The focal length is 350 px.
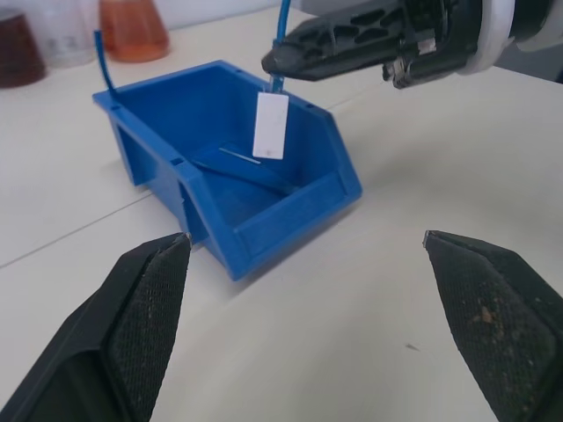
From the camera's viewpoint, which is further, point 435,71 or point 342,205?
point 342,205

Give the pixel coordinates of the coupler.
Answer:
(270, 126)

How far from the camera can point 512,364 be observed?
66 mm

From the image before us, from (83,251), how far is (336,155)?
19.7 cm

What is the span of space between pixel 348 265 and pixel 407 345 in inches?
2.60

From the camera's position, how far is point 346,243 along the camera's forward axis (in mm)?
258

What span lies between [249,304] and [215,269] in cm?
3.6

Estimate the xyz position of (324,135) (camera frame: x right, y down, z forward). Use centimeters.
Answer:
(3.1, -5.6, 25.0)

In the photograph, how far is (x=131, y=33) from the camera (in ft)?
1.626

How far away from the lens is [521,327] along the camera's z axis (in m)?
0.064

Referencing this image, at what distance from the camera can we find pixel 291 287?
0.758 ft

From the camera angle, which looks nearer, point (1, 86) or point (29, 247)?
point (29, 247)

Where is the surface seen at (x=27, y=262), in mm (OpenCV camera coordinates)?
(-181, 35, 244)

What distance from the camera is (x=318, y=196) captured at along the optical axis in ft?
0.760

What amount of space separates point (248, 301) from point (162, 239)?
0.141 metres

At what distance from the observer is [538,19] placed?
0.167 meters

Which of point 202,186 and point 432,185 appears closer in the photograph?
point 202,186

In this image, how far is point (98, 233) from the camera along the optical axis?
0.264 metres
